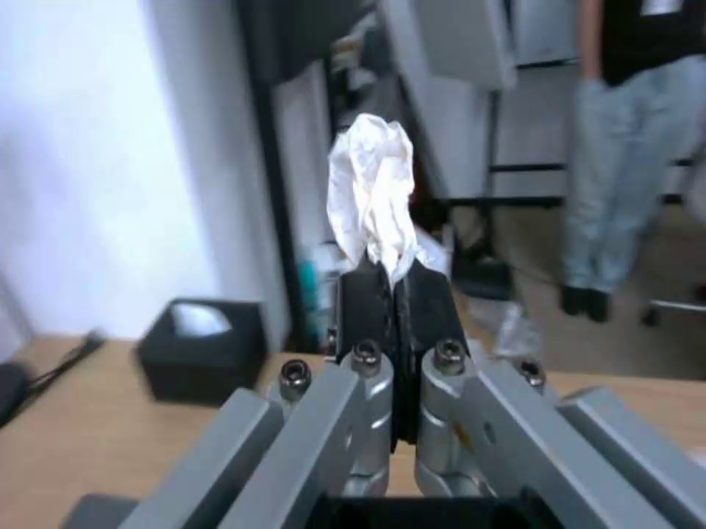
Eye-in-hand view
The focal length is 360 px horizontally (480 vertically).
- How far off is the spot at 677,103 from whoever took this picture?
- That's 57.6 in.
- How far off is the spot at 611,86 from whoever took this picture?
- That's 59.8 in.
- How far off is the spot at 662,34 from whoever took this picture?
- That's 55.1 in.
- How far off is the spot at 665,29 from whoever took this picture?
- That's 54.8 in.
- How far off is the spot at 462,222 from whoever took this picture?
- That's 106.7 in.
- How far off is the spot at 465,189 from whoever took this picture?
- That's 113.1 in.
